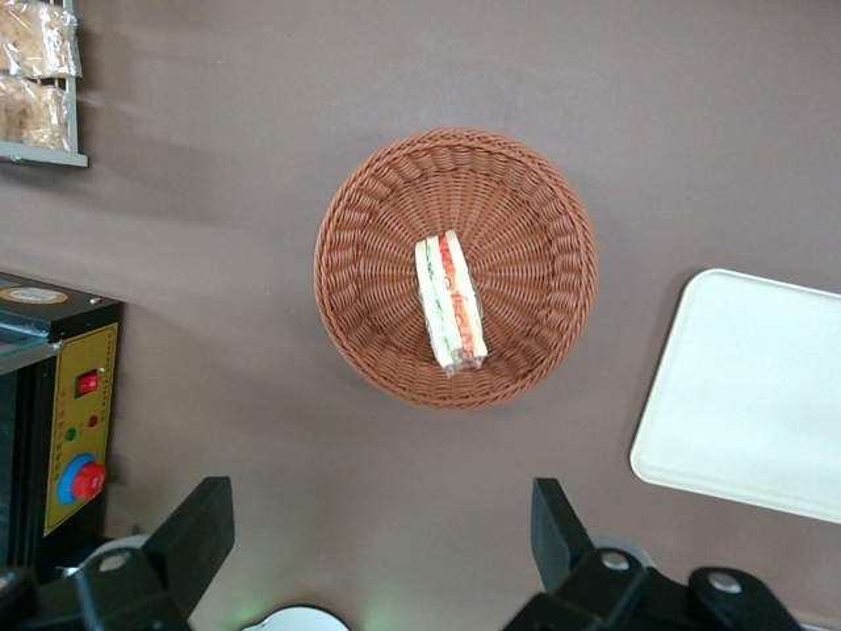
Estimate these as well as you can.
How much should the hand move in the plane perpendicular to the gripper's axis to point right at the wrapped sandwich @ 450,301 (cm)? A rough figure will do. Just the number. Use signs: + is right and down.

4, -2

how far do the fingers have to go forward to get to the wrapped sandwich @ 450,301
[cm] A rough figure will do. Just the number.

34

Moving forward 100 cm along where it's aimed, does the hand stay short of the wicker basket @ 538,250? (yes/no)

No

